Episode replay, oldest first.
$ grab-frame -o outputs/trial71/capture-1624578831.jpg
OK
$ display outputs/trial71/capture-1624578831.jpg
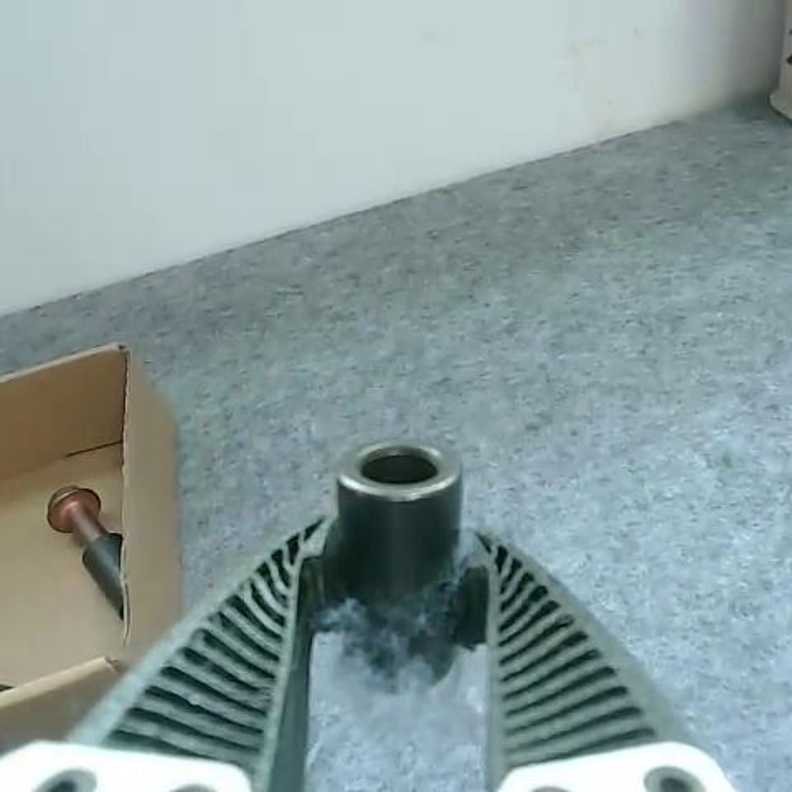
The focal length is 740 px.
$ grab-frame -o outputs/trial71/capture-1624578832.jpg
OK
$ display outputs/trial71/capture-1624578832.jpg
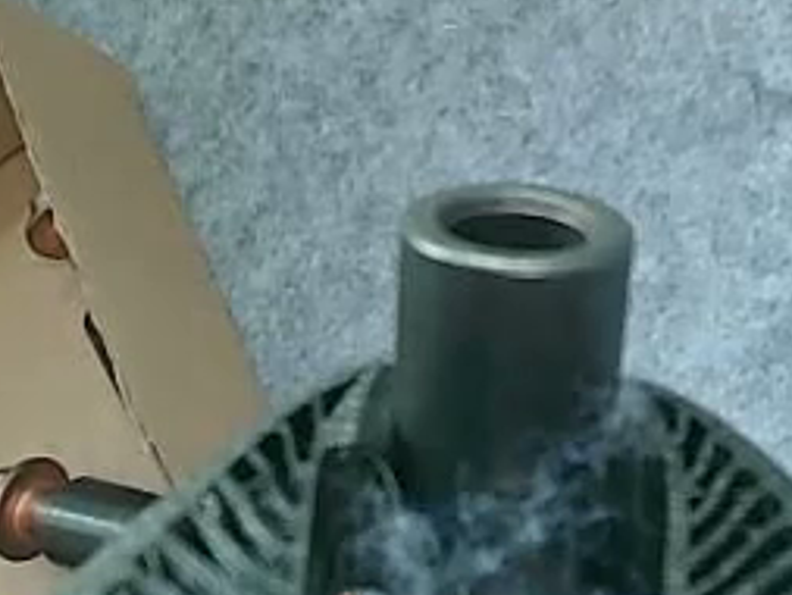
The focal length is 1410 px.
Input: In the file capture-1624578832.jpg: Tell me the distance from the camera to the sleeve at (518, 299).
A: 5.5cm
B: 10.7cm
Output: B
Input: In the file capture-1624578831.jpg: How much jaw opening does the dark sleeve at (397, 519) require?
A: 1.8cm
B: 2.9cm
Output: A
